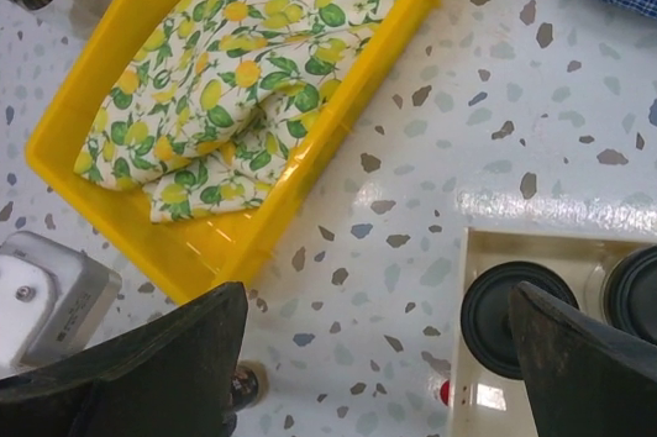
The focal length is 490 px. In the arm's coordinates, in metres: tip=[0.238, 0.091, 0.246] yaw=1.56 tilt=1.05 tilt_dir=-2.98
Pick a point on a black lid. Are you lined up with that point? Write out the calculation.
Black lid: at (485, 304)
Where the gripper would land if lowered straight down: (453, 294)
Gap right in the picture ≈ 0.023 m
Gap up in the picture ≈ -0.006 m
Picture right, in the arm's axes = (cos(yaw), sin(yaw)) = (cos(1.56), sin(1.56)) = (0.011, 1.000)
Picture up, in the arm's axes = (-sin(yaw), cos(yaw)) = (-1.000, 0.011)
Move = gap right × picture right + gap up × picture up = 0.023 × (0.011, 1.000) + (-0.006) × (-1.000, 0.011) = (0.006, 0.023) m
Target = tip + move = (0.238, 0.091) + (0.006, 0.023) = (0.244, 0.114) m
Length of the move = √(0.006² + 0.023²) = 0.024 m
Lined up (within 0.02 m)? 0.024 ≥ 0.02, so no
